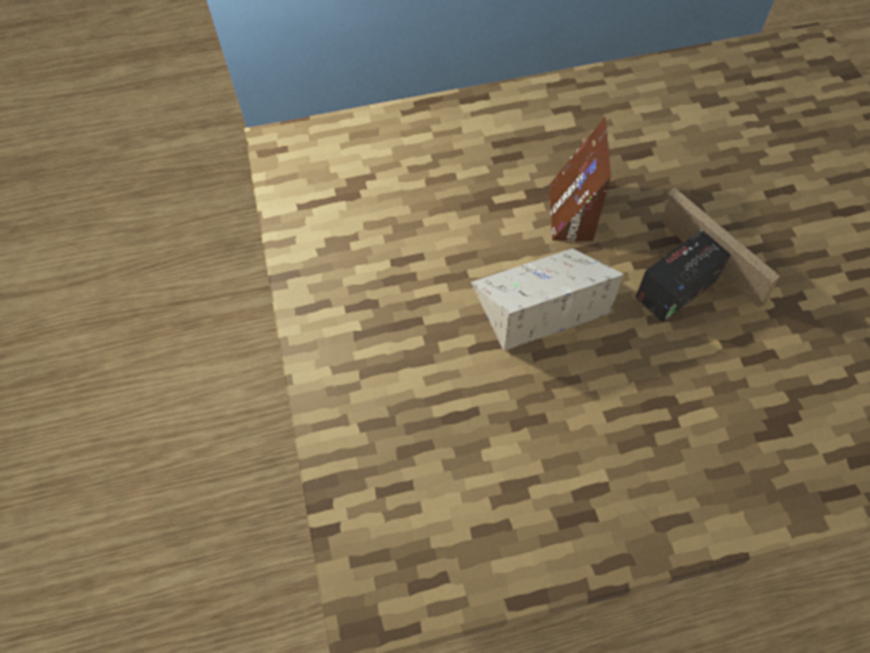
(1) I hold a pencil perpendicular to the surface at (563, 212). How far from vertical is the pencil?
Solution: About 68°
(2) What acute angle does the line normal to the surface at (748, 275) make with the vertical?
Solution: About 79°
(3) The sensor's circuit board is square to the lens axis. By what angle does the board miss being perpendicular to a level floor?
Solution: About 60°
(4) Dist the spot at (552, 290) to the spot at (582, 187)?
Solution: About 157 millimeters
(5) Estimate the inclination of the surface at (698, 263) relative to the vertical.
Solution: About 90°
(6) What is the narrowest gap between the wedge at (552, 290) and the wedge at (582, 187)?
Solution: About 12 millimeters
